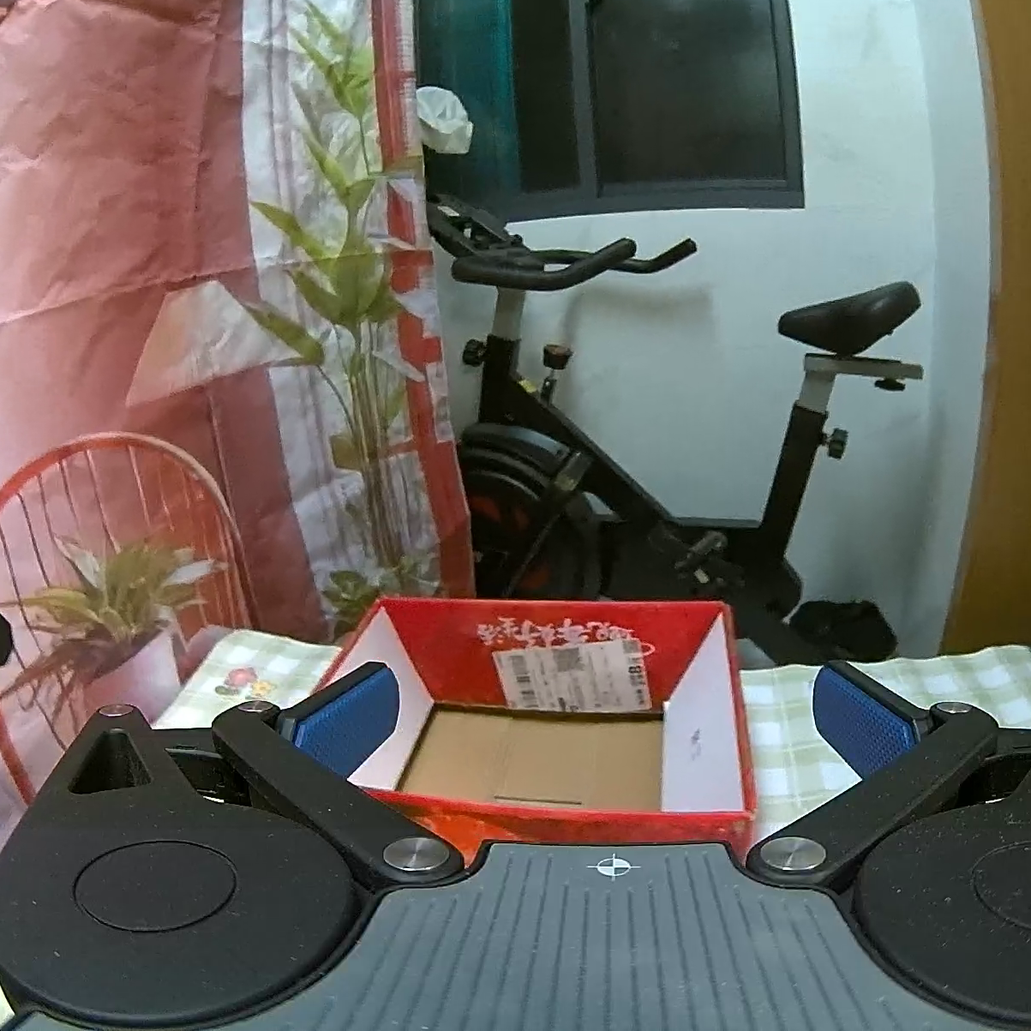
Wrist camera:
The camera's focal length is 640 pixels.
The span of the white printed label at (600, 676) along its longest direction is 0.131 metres.
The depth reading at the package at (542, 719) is 0.573 metres.
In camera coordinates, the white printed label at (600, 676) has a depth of 0.552 metres.
